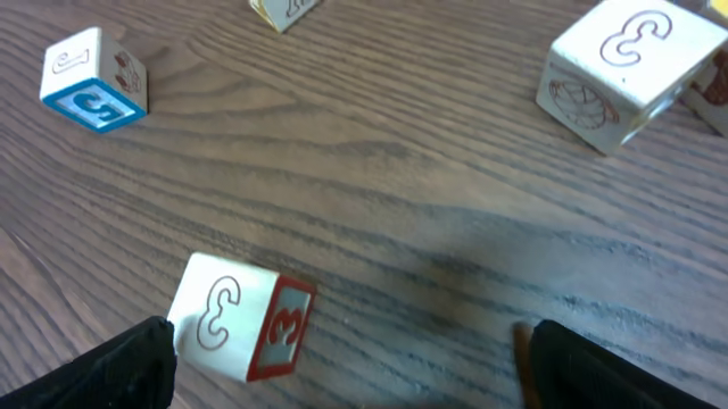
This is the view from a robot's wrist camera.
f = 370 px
**Is the pale printed cube located at <241, 306> inside the sphere of radius 0.02m centered on the gripper fingertips? Return a boolean.**
False

**Is the numbered cube located at <94, 74> situated farther than 0.1m from the tips of the gripper's fingers, straight-line? Return a boolean.**
True

